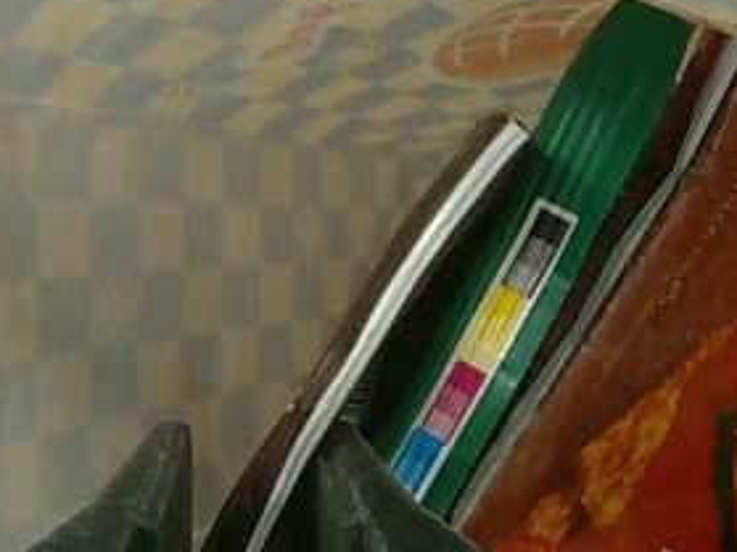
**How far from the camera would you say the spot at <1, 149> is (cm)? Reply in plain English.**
About 14.2 cm from the camera.

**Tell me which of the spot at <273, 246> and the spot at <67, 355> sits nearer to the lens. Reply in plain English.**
The spot at <67, 355> is closest.

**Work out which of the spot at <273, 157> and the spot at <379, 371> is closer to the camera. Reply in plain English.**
It's the spot at <379, 371>.

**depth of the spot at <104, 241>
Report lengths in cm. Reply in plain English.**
15.9 cm, roughly.

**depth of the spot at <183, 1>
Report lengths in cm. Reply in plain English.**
14.3 cm or so.

